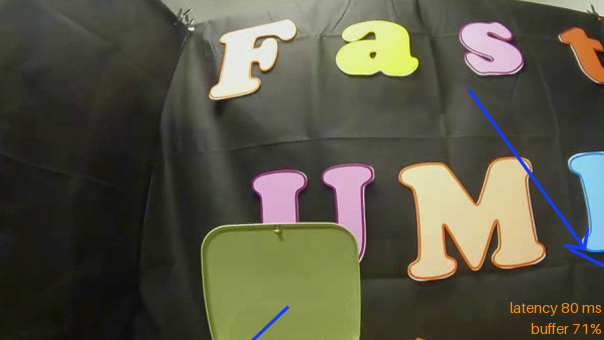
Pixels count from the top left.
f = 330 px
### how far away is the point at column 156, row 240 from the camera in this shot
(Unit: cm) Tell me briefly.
The point at column 156, row 240 sits about 82.7 centimeters away.

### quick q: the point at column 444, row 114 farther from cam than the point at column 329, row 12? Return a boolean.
False

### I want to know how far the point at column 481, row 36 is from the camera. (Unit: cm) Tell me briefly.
I'd estimate 77.5 centimeters.

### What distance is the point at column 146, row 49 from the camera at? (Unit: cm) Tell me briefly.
Maybe 81.8 centimeters.

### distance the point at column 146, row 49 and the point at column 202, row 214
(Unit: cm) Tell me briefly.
Somewhere around 57.7 centimeters.

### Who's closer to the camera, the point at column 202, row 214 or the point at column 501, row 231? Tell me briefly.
The point at column 501, row 231 is nearer.

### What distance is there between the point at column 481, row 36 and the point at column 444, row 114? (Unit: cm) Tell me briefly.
Estimated: 34.5 centimeters.

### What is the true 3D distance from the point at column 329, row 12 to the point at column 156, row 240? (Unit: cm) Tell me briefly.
It's about 93.7 centimeters.

